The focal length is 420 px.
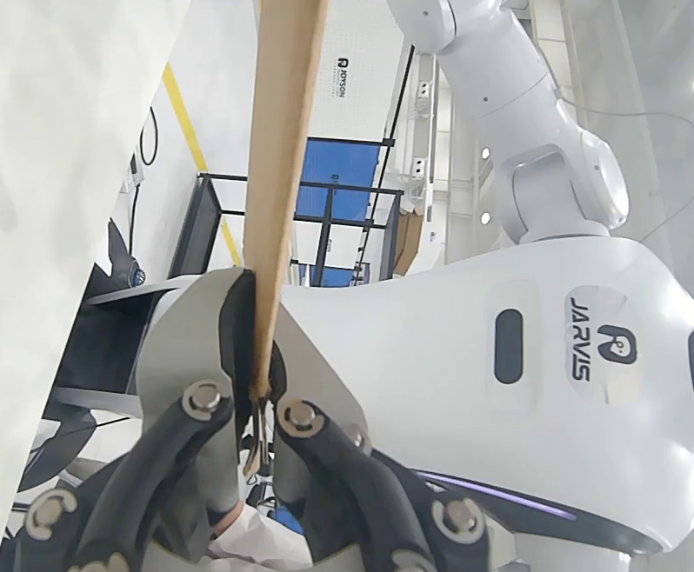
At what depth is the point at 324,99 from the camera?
3650 mm

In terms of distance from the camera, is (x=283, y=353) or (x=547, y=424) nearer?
(x=283, y=353)

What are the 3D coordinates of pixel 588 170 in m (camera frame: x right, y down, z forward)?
(0.268, -0.129, 0.525)

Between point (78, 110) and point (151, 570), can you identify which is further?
point (78, 110)

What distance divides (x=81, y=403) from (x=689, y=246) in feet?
14.442

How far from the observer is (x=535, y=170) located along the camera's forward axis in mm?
560

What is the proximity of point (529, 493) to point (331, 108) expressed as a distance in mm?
3763

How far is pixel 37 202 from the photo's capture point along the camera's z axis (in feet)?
0.929

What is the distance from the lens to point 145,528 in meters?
0.061

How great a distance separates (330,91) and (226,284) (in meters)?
3.862

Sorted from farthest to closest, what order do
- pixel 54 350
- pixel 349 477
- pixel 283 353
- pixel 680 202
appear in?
pixel 680 202, pixel 54 350, pixel 283 353, pixel 349 477

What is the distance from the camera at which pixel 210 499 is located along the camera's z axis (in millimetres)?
87

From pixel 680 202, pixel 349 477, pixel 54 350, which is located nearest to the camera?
pixel 349 477

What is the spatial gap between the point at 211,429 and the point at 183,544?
0.91 inches

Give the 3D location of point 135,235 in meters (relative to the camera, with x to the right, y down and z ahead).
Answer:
(-0.872, -0.217, 1.611)

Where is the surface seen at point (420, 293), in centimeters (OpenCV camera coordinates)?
(7.8, 0.8, 47.6)

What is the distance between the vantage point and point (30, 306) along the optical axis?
28.5 cm

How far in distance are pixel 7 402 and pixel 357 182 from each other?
393.5 centimetres

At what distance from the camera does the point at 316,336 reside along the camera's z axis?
1.602 ft

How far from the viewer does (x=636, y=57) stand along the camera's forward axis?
4.283 meters

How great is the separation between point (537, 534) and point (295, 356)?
408 mm

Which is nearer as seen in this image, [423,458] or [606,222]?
[423,458]

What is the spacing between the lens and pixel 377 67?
11.474 feet
